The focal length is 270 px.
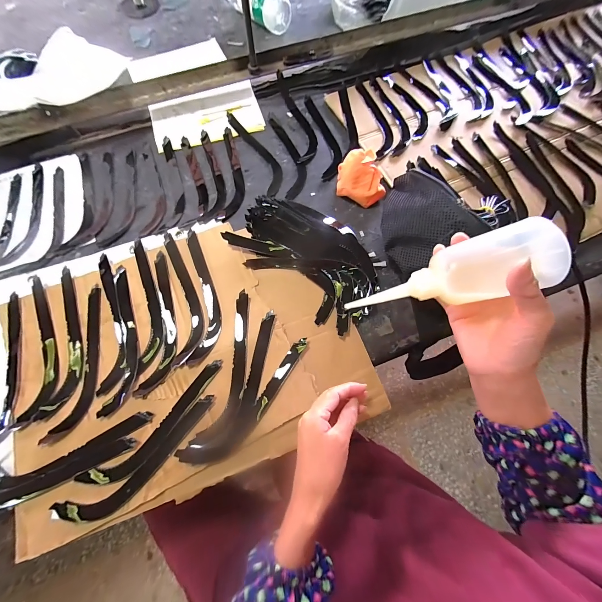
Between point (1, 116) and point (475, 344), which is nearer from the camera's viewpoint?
point (475, 344)

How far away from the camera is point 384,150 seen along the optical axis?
505mm

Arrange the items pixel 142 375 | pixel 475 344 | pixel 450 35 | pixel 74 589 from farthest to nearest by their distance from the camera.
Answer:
1. pixel 74 589
2. pixel 450 35
3. pixel 142 375
4. pixel 475 344

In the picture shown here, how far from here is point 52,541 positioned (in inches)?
12.33

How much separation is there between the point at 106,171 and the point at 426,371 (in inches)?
27.18

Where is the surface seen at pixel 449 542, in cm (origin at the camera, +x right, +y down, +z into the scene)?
(13.7, 22.3, 24.8)

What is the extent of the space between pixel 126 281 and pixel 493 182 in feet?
2.109

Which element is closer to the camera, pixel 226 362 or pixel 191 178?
pixel 226 362

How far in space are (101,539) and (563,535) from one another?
1370 millimetres

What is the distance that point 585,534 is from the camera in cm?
23.2

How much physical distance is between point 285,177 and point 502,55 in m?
0.600

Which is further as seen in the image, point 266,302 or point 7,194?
point 7,194

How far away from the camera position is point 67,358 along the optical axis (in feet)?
1.249

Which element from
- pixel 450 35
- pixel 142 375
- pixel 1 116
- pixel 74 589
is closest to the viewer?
pixel 142 375

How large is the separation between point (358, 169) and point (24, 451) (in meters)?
0.611

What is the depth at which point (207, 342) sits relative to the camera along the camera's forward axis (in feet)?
1.271

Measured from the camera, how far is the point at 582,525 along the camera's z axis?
9.58 inches

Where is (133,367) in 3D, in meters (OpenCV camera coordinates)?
(-0.237, 0.093, 0.377)

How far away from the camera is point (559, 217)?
453 mm

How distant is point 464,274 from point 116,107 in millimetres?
661

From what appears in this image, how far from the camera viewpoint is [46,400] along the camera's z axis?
365 mm

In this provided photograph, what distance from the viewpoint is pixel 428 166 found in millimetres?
479

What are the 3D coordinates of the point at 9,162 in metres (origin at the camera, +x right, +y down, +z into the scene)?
(-0.553, -0.263, 0.507)
